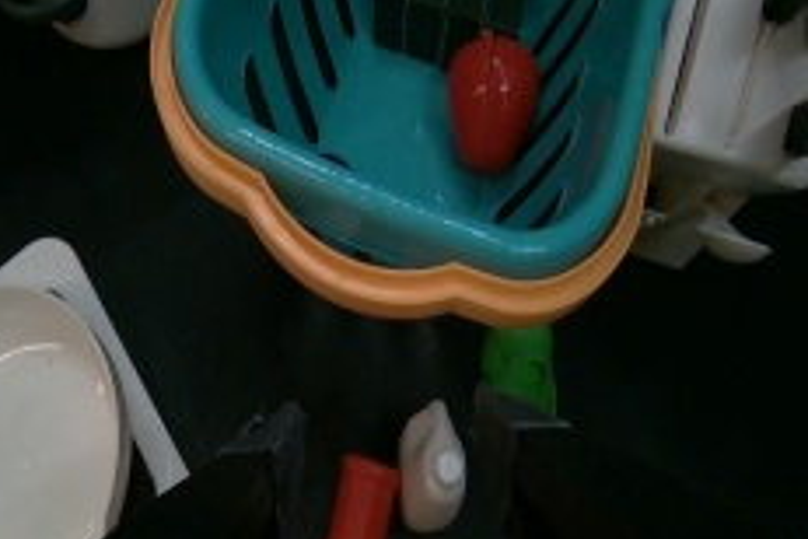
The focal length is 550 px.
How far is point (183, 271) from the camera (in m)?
0.309
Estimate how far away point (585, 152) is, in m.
0.219
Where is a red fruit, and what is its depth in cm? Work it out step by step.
Position in the image: (494, 103)
Edges: (452, 103), (533, 103)
Span in the image = 533 - 452 = 81 px
Physical span ~ 4.3 cm
Depth = focal length * physical span / span in the image = 550 * 4.3 / 81 = 29.2 cm
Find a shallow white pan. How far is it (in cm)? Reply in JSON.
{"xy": [15, 453], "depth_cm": 25.7}
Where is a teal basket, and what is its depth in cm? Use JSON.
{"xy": [400, 124], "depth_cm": 33.2}
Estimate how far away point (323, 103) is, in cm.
32.2
